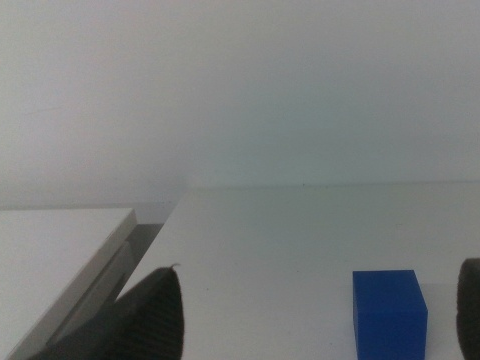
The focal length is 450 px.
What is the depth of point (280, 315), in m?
0.40
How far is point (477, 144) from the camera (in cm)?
61.2
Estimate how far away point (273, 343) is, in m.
0.37
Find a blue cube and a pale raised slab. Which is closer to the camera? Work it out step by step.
Blue cube: pixel (389, 314), depth ~ 31.6 cm
Pale raised slab: pixel (45, 254), depth ~ 51.6 cm
Comparison: 31.6 < 51.6
Closer to the camera: blue cube
